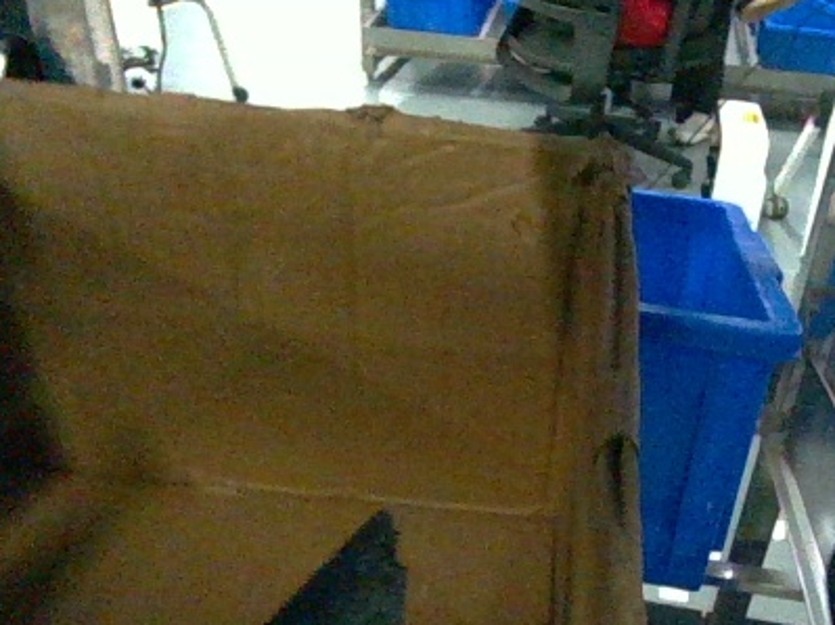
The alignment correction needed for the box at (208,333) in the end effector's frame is 153 mm to the left and 105 mm down.
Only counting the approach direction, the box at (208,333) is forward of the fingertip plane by 237 mm.
